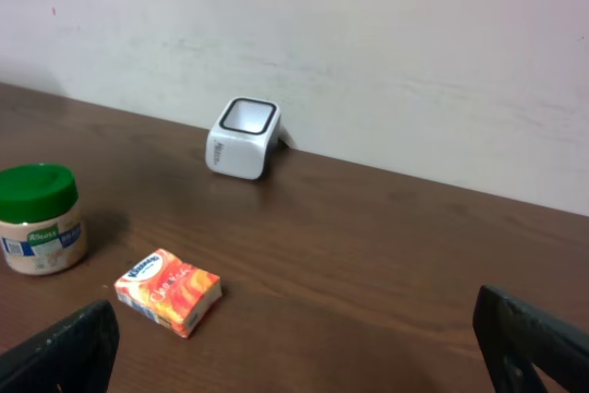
Q: To slide the green round lid at pixel (31, 191) away from the orange packet at pixel (168, 289), which way should I push it, left or right, from the camera's view?
A: left
Q: If the left side of the image is trimmed away right up to the gripper, is the green round lid at pixel (31, 191) removed?
A: yes
Q: Which edge of the image, left or right, is the orange packet at pixel (168, 289) closer to than the gripper is?
A: left
Q: Scanning this photo from bottom to top, which do you reach first, the green round lid at pixel (31, 191) or the orange packet at pixel (168, 289)?
A: the orange packet
